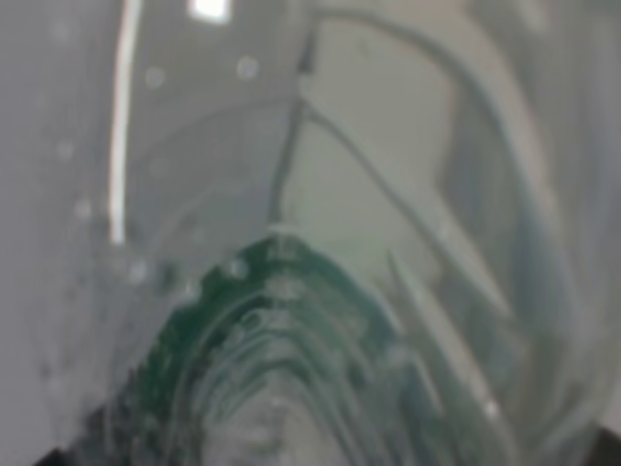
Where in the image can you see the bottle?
[291, 242]

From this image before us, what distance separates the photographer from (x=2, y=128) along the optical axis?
0.292 meters
